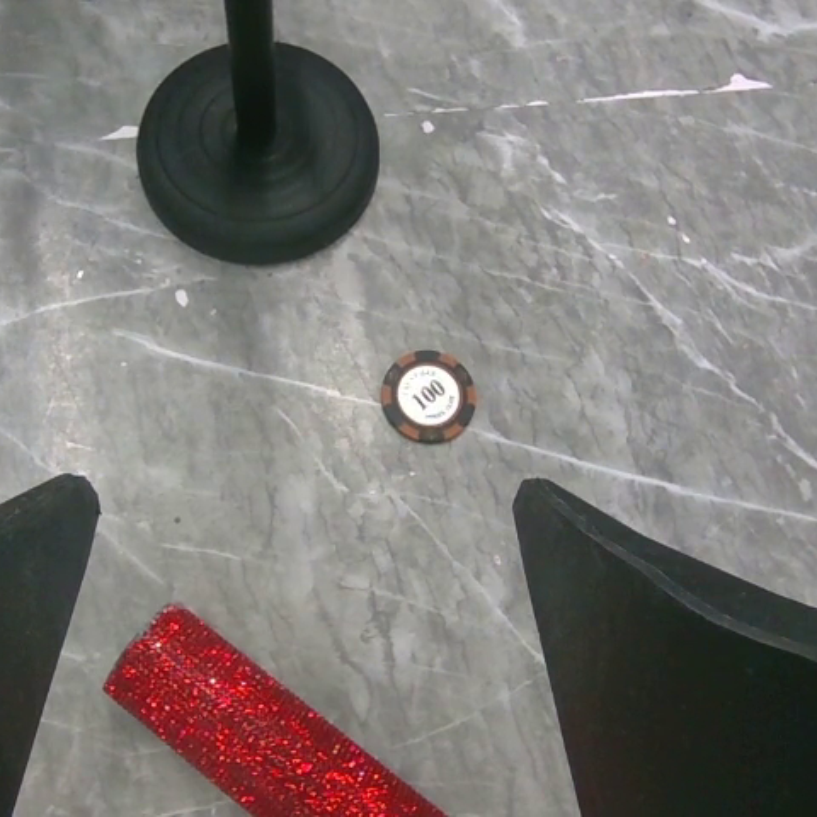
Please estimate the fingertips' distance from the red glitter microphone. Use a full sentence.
The distance from the fingertips to the red glitter microphone is 13.3 cm.
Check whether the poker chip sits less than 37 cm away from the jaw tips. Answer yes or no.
Yes.
